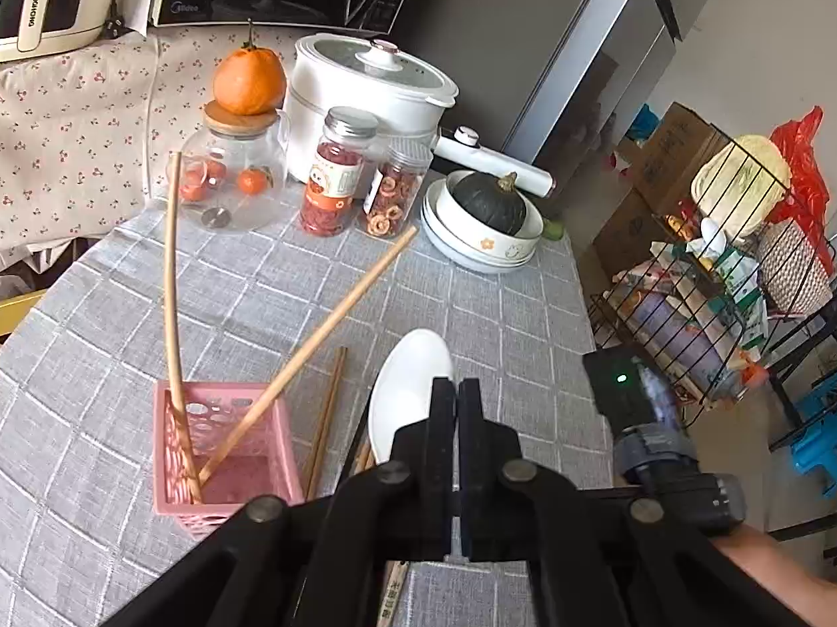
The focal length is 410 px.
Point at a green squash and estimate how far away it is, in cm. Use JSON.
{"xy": [489, 197], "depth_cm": 49.3}
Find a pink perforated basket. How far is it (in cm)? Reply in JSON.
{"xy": [259, 465], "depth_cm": 25.4}
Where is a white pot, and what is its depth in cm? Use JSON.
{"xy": [374, 76], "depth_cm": 42.4}
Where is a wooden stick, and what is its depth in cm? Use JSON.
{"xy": [174, 378], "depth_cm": 17.3}
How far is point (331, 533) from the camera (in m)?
0.06
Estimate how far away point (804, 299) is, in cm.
41.5
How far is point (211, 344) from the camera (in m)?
0.31
